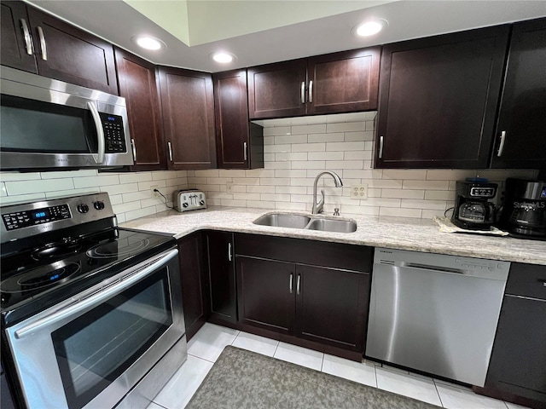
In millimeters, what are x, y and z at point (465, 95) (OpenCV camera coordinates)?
(1149, -655, 1371)

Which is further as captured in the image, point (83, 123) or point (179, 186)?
point (179, 186)

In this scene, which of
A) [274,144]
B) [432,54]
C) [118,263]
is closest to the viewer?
[118,263]

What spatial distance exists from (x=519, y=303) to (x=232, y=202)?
218 centimetres

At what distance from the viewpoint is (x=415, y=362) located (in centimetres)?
146

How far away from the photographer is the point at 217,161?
2.01 meters

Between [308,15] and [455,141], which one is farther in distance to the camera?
[455,141]

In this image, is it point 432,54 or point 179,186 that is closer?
point 432,54

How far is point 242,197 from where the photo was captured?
237cm

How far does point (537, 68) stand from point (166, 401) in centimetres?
284

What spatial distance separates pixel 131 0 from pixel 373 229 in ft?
6.04

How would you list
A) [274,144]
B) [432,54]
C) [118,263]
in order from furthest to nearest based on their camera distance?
[274,144]
[432,54]
[118,263]

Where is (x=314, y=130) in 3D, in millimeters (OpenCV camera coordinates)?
(366, -652, 2029)

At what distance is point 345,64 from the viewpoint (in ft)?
5.04

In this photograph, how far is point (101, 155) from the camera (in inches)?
49.4

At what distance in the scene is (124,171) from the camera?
1.53 m

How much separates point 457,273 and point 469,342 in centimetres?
43

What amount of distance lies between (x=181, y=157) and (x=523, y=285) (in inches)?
90.4

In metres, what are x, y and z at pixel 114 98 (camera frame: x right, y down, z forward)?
(-0.94, -0.63, 1.36)

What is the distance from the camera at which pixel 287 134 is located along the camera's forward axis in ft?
6.92

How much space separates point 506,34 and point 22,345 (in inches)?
104

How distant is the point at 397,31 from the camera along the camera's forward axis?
1320 mm

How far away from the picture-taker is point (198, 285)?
183cm
